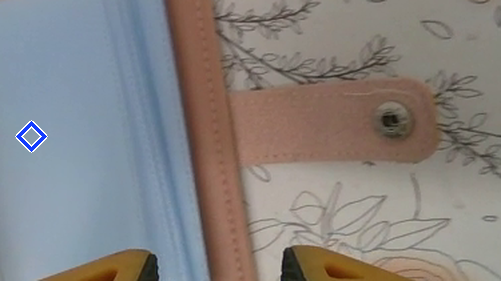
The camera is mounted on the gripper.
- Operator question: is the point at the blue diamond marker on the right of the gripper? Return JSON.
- {"value": false}
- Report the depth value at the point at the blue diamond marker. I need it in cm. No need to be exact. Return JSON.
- {"value_cm": 16}
